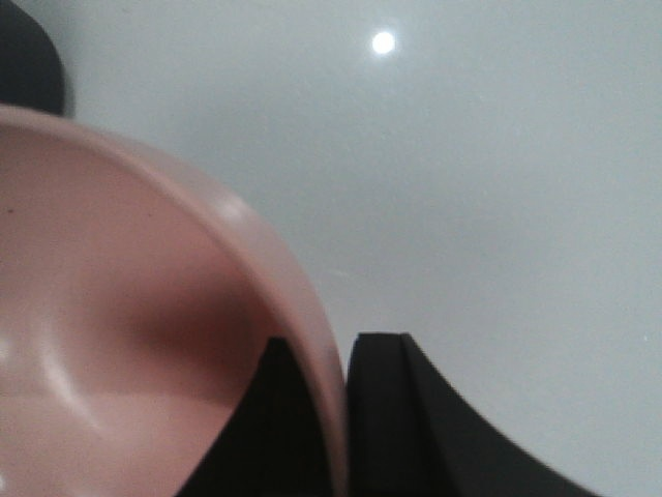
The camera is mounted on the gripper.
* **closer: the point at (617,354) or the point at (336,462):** The point at (336,462)
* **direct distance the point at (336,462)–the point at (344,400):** 18 mm
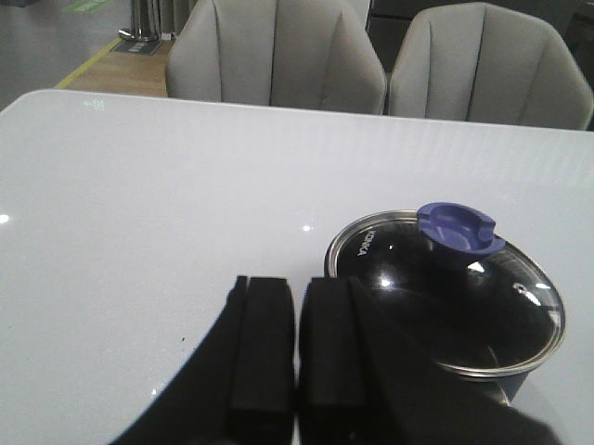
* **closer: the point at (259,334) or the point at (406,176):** The point at (259,334)
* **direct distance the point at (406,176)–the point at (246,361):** 613 mm
